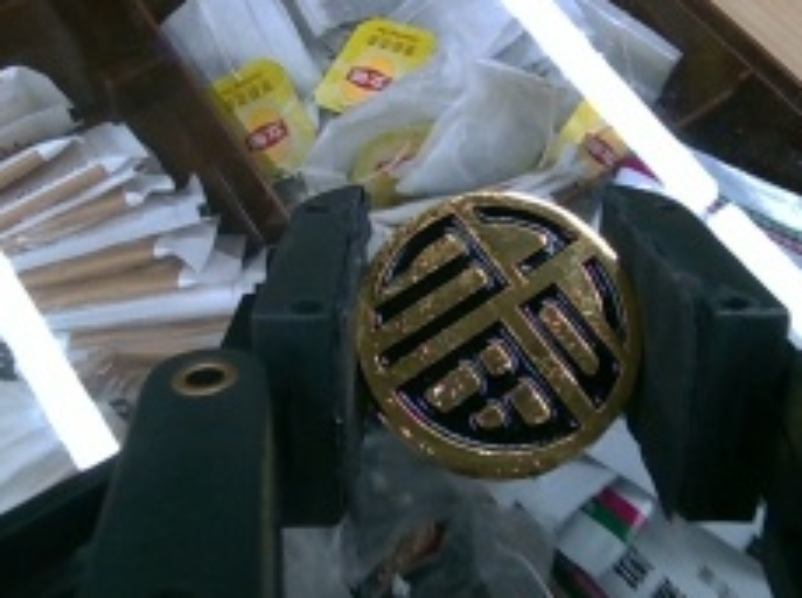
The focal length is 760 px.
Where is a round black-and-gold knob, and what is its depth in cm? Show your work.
Position in the image: (492, 337)
Edges: (499, 194), (499, 477)
Span in the image = 477 - 194 = 283 px
Actual span ≈ 3.3 cm
Distance = focal length · actual span / span in the image = 760 · 3.3 / 283 = 8.9 cm
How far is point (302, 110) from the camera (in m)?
0.211
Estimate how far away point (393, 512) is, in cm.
14.6
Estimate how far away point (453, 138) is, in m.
0.199
